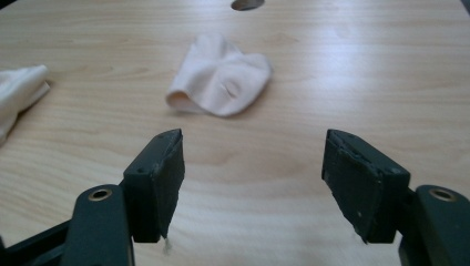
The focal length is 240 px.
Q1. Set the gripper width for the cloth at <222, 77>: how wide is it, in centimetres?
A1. 8 cm

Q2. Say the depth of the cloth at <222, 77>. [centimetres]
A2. 22 cm

